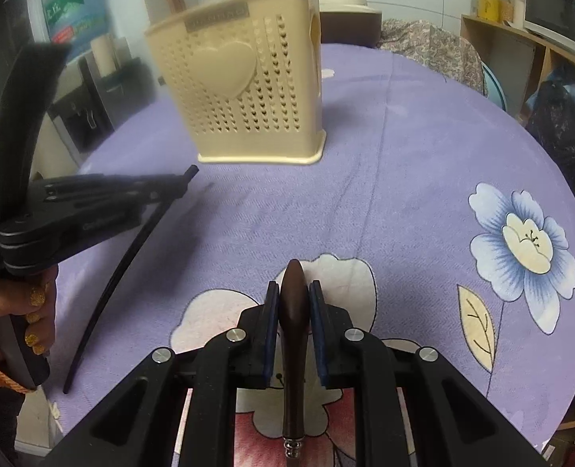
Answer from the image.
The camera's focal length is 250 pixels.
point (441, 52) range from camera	0.466 meters
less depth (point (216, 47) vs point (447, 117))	point (216, 47)
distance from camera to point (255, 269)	0.158 meters
